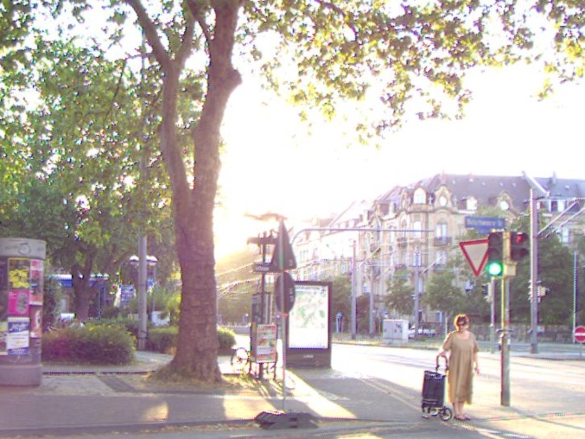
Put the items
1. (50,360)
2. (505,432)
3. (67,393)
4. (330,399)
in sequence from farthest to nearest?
1. (50,360)
2. (330,399)
3. (67,393)
4. (505,432)

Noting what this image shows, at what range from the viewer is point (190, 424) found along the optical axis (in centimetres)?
1163

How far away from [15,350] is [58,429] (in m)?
5.37

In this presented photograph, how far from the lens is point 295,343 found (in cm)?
2472

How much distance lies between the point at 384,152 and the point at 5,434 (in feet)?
61.8

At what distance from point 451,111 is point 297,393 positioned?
28.2 feet

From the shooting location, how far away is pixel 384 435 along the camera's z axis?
11.1 metres

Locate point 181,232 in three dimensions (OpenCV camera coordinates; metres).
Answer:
(-2.37, 0.24, 18.02)

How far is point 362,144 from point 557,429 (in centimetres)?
1582

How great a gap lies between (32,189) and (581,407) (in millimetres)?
41776

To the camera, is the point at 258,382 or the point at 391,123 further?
the point at 391,123

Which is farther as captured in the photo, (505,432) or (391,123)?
(391,123)

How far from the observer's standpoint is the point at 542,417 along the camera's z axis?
45.9ft

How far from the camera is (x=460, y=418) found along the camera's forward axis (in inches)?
533

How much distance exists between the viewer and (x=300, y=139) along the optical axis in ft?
91.1

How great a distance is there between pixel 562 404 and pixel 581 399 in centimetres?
91

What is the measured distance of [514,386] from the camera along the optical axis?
1865 centimetres

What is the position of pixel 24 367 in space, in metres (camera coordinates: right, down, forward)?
(-5.08, 2.69, 15.51)

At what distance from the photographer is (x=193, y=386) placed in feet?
53.7

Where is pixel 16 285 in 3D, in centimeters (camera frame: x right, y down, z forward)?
(-523, 117, 1558)

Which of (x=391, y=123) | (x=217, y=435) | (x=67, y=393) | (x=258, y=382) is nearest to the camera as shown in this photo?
(x=217, y=435)

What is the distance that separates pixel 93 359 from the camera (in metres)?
21.0

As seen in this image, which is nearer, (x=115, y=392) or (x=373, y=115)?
(x=115, y=392)
